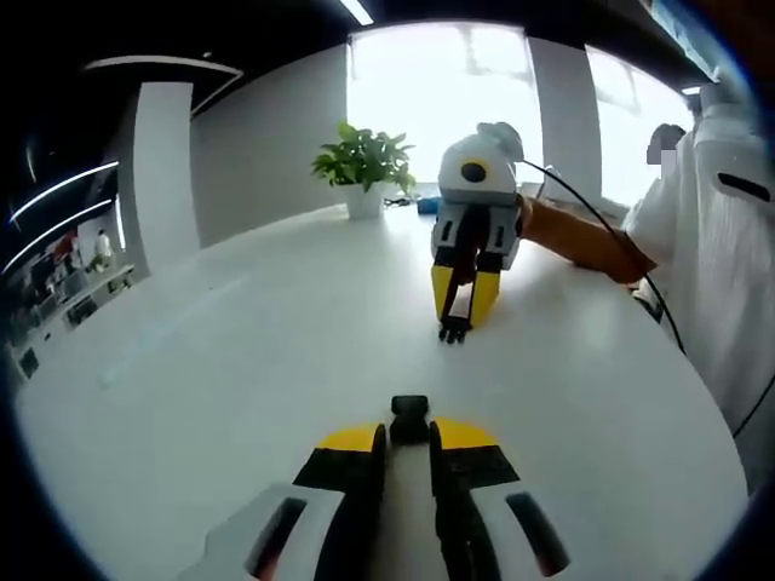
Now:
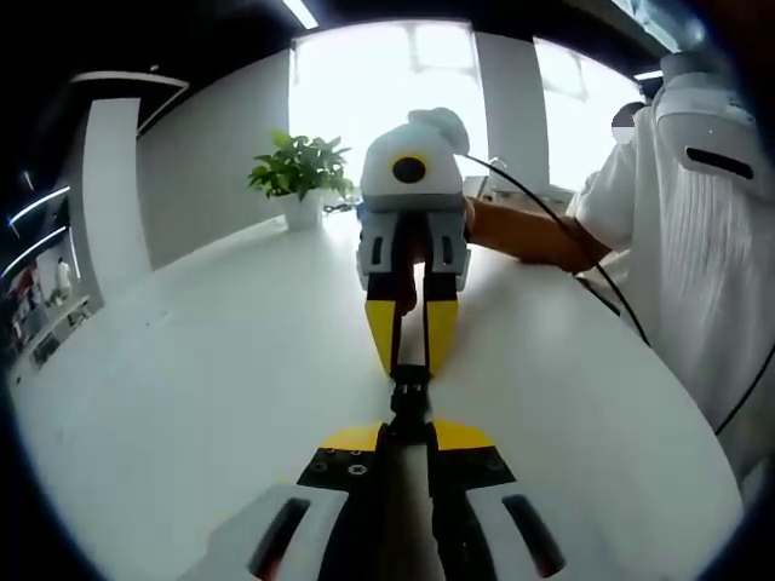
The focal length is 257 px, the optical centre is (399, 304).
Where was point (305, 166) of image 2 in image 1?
[370, 158]
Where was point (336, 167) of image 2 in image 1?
[399, 162]
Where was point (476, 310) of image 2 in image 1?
[535, 302]
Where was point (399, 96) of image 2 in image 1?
[456, 97]
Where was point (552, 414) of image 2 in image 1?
[596, 389]
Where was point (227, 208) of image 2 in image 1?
[281, 194]
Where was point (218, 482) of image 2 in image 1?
[298, 425]
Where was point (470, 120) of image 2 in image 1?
[526, 126]
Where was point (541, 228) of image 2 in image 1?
[594, 235]
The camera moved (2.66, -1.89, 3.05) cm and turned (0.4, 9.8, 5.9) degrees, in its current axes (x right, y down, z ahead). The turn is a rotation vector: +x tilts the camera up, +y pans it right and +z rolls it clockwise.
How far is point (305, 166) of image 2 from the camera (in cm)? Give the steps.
Same point in image 1: (370, 158)
Lens distortion: too large to triangulate
Depth by eye ≈ 68.0 cm
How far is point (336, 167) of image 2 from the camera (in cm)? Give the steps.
Same point in image 1: (399, 162)
Lens distortion: too large to triangulate
Depth by eye ≈ 74.8 cm
